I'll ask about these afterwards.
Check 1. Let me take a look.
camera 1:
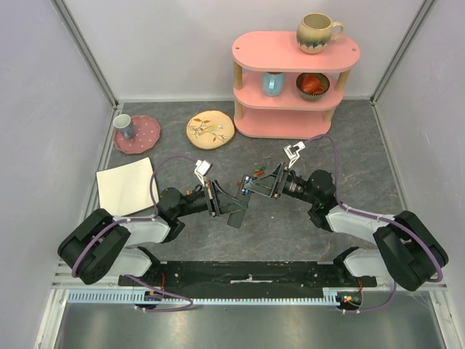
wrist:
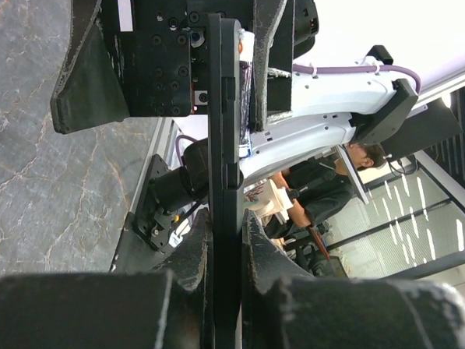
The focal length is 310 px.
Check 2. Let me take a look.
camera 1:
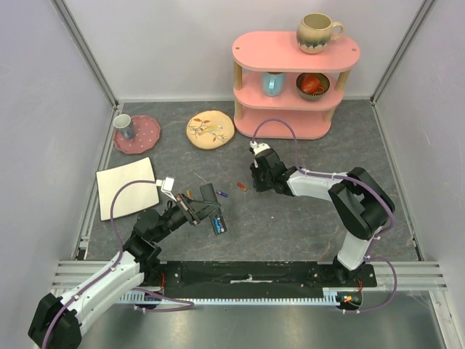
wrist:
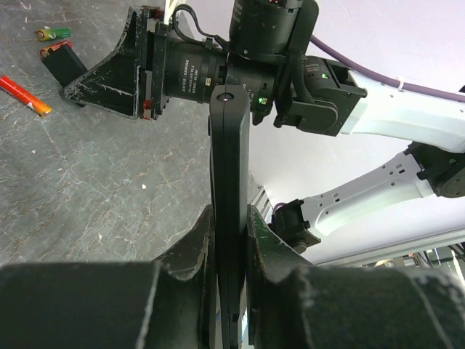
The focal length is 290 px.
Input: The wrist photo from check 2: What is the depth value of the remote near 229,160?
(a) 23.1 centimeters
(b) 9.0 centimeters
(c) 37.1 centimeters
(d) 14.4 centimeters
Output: (b)
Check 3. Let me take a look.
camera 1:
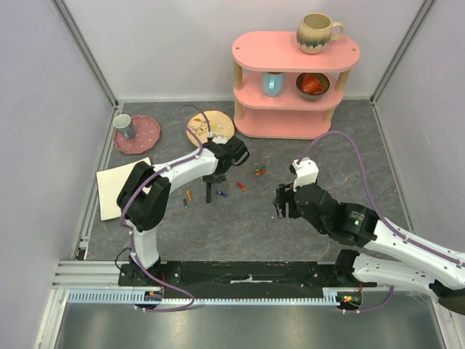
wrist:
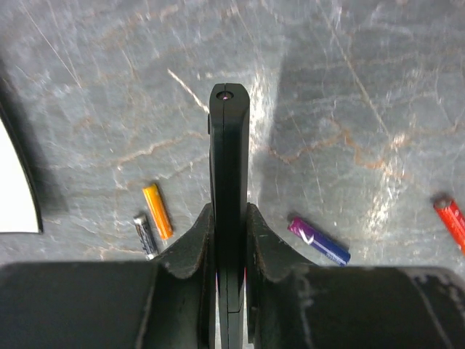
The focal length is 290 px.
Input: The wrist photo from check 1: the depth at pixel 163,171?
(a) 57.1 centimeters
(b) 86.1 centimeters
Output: (a)
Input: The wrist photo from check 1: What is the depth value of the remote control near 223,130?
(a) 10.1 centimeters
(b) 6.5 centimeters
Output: (a)
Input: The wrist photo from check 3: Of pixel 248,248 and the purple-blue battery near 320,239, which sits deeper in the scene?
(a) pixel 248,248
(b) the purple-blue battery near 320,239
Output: (b)
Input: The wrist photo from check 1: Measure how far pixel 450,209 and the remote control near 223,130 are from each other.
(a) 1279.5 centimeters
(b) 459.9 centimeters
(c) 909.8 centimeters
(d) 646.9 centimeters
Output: (b)
